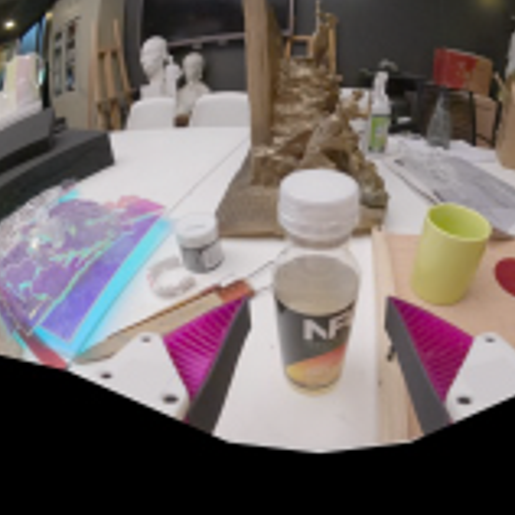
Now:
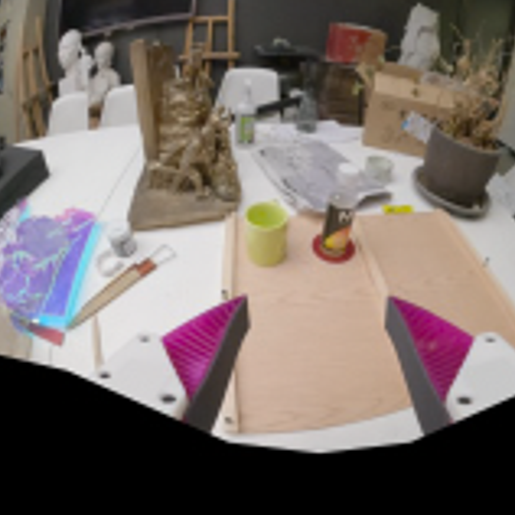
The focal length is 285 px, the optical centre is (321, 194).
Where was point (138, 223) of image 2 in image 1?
[230, 226]
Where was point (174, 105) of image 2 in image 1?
[296, 81]
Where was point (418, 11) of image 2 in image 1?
out of view
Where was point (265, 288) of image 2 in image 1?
hidden
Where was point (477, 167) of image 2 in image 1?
out of view
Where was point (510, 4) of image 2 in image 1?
out of view
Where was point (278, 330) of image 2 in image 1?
hidden
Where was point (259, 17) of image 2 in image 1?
[360, 41]
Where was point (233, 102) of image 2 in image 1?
hidden
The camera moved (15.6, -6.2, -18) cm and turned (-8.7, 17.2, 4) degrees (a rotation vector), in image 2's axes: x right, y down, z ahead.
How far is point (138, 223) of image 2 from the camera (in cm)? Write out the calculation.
Match in image 1: (230, 226)
Lens distortion: too large to triangulate
Depth ≈ 52.0 cm
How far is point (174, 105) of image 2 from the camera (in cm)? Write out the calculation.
Match in image 1: (296, 81)
Lens distortion: too large to triangulate
Depth ≈ 61.9 cm
